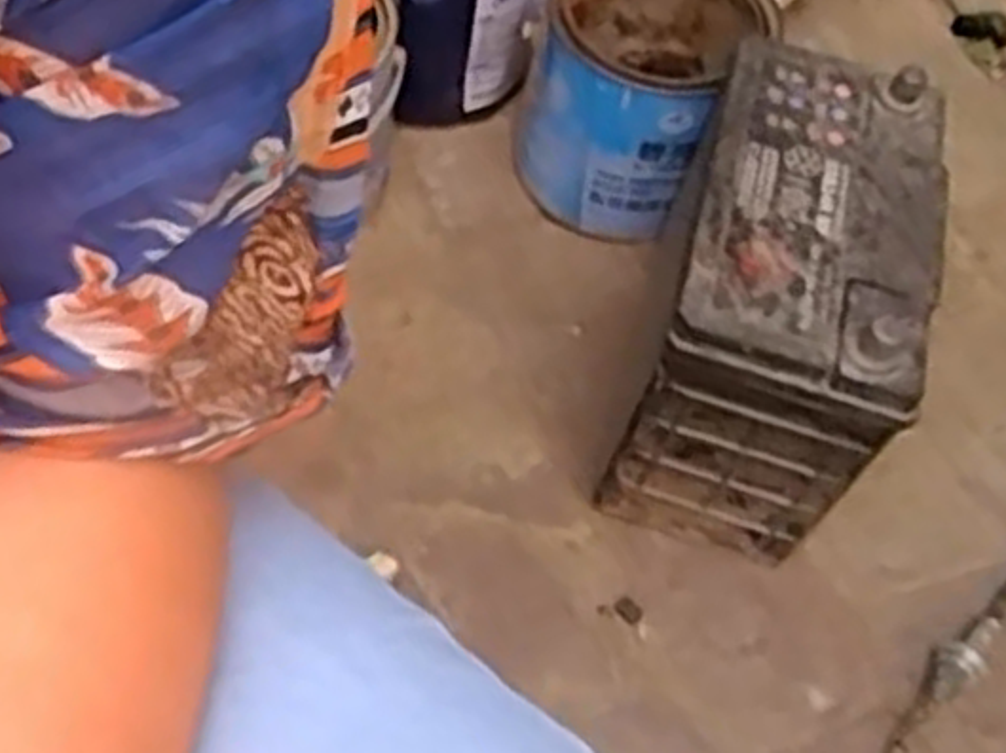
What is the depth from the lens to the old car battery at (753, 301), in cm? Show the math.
Edge pixels: (911, 66), (759, 560)
True size across the line of sight ≈ 31.5 cm
Size in the image = √((911 - 759)² + (560 - 66)²) = 517 px
Focal length ≈ 1280 px
Depth = focal length × true size / size in the image = 1280 × 31.5 / 517 = 78.0 cm
